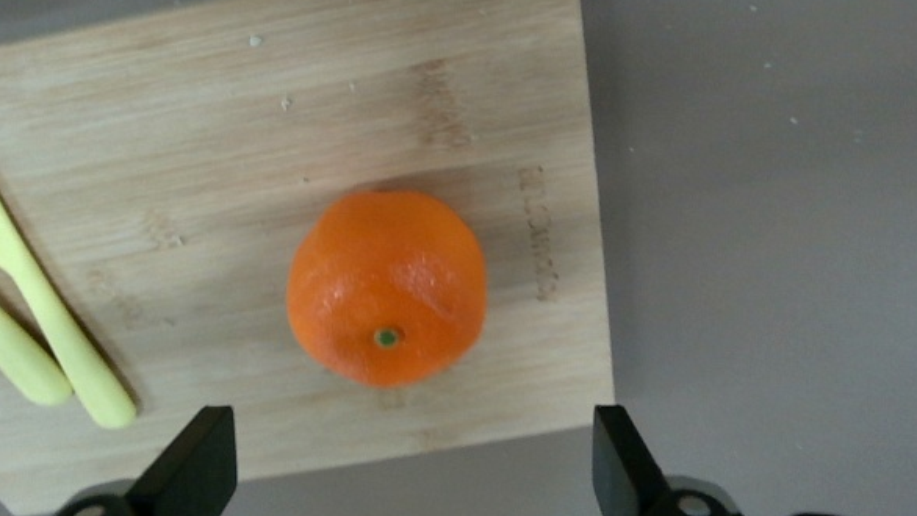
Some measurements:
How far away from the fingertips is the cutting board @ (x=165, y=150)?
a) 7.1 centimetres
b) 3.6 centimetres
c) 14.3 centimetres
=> c) 14.3 centimetres
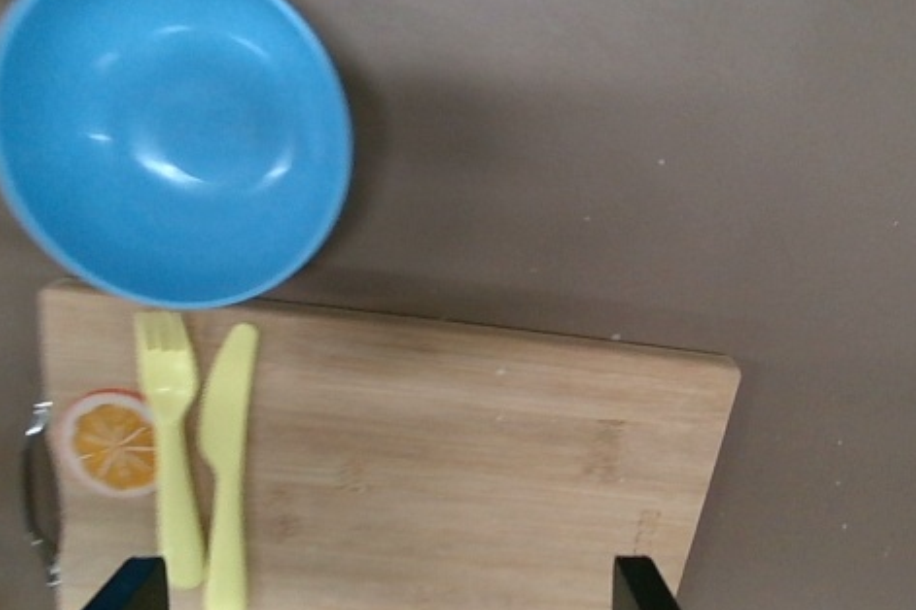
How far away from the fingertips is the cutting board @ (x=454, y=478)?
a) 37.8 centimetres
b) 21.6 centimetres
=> b) 21.6 centimetres
